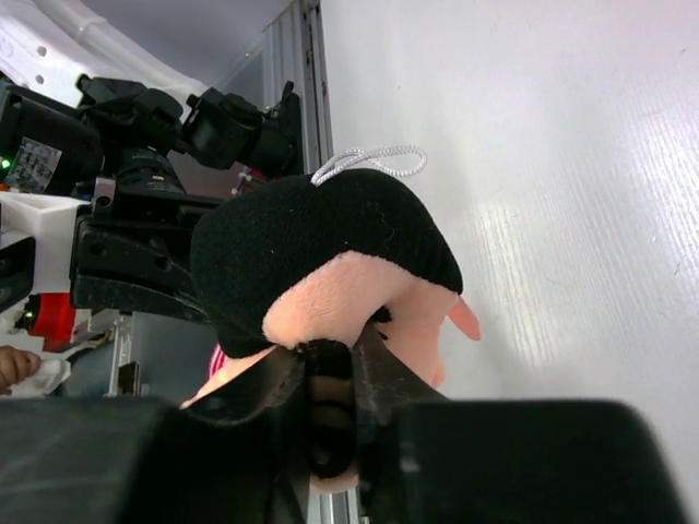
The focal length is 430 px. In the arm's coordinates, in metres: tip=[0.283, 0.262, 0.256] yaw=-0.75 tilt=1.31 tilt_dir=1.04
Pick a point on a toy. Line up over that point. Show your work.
Toy: pixel (307, 259)
Where the gripper would land: (336, 321)
Error right in the image ≈ 0.019 m, after correcting for the viewing angle (in raw pixels, the point is left of the landing spot)
Error up in the image ≈ 0.007 m
Image right, in the arm's axes = (cos(yaw), sin(yaw)) = (cos(-0.75), sin(-0.75)) = (0.732, -0.682)
Image up, in the arm's axes = (-sin(yaw), cos(yaw)) = (0.682, 0.732)
Move = error right × image right + error up × image up = 0.019 × (0.732, -0.682) + 0.007 × (0.682, 0.732) = (0.019, -0.008) m
Target = tip + move = (0.283, 0.262) + (0.019, -0.008) = (0.302, 0.254) m
Length of the move = √(0.019² + (-0.008)²) = 0.021 m
Lined up before the move (within 0.02 m)? 0.021 ≥ 0.02, so no
